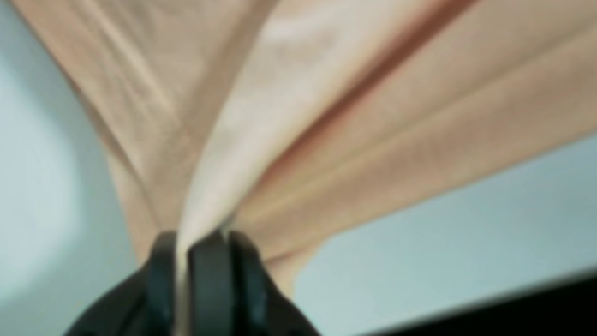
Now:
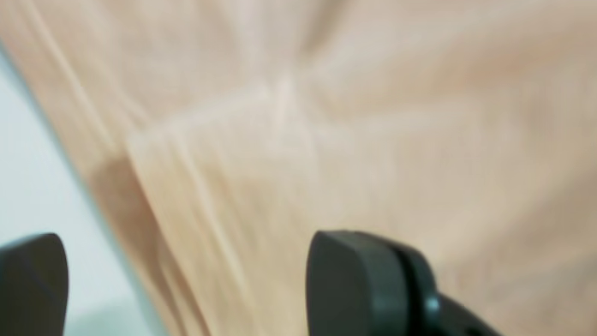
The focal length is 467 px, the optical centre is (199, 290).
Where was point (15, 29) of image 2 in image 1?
out of view
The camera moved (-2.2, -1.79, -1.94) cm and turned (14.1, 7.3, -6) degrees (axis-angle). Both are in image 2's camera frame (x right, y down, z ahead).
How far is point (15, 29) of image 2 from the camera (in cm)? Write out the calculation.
Match in image 1: out of view, so can't triangulate
Estimated depth ≈ 19.0 cm
